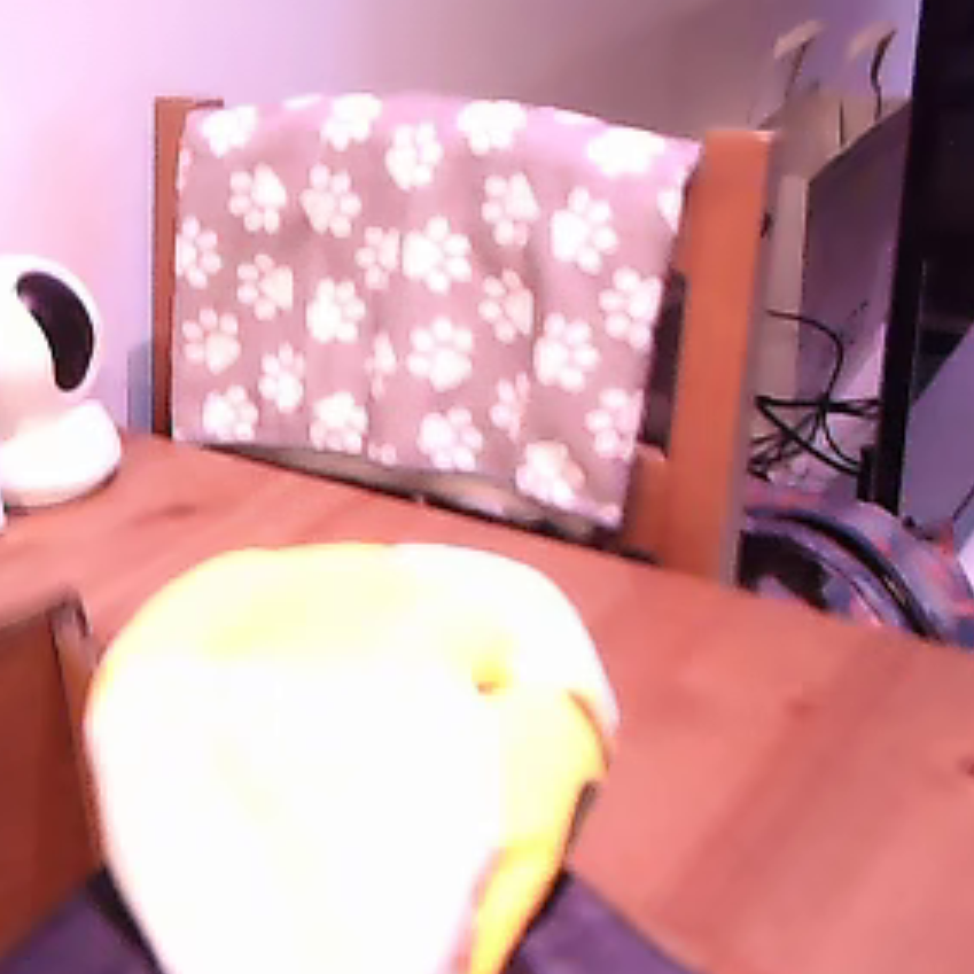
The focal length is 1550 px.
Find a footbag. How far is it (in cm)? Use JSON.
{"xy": [339, 824], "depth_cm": 9.5}
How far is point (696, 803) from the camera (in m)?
0.520
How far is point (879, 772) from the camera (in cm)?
52.8
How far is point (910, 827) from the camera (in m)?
0.502
